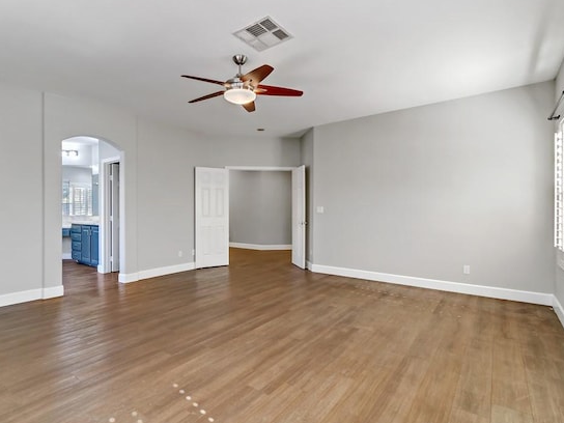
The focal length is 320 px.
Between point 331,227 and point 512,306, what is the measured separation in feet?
9.41

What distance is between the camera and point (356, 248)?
5857mm

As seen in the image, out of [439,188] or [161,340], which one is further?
[439,188]

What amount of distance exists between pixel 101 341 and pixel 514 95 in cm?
576

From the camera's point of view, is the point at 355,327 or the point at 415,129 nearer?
the point at 355,327

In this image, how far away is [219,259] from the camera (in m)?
6.91

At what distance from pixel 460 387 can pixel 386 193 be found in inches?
140

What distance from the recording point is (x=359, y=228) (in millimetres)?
5821

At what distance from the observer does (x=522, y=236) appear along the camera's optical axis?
177 inches

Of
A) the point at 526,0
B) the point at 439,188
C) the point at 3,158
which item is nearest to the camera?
the point at 526,0

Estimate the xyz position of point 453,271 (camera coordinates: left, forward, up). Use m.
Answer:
(-2.54, 4.97, -0.89)

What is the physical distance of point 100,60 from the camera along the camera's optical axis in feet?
10.9

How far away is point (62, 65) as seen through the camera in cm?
343

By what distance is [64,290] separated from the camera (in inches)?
184

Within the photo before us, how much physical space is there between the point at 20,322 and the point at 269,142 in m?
5.36

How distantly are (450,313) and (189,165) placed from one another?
16.8ft

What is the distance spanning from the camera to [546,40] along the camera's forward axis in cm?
322

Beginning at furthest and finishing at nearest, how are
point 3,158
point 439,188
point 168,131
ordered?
point 168,131, point 439,188, point 3,158

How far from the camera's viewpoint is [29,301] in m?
4.09

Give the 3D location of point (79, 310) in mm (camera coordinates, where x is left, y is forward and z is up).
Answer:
(2503, 3828, -1221)

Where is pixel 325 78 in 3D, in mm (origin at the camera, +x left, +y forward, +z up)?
(-512, 3956, 1618)

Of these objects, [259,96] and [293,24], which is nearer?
[293,24]

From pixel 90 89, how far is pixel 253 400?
14.0 ft
